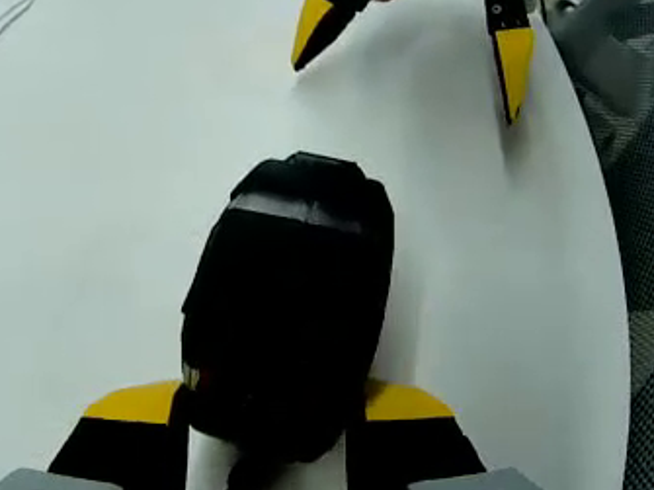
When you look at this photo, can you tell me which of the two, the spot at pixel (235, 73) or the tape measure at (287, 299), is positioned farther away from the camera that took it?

spot at pixel (235, 73)

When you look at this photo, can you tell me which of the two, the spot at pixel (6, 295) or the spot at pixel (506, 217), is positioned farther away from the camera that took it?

spot at pixel (506, 217)

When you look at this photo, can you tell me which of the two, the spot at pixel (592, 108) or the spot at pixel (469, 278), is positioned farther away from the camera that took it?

spot at pixel (592, 108)

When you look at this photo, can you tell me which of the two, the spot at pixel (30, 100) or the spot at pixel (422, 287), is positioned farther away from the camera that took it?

spot at pixel (30, 100)

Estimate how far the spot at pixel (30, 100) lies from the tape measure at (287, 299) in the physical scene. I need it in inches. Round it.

11

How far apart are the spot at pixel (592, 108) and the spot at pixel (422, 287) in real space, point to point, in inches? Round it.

10

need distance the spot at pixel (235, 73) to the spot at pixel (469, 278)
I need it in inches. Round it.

8

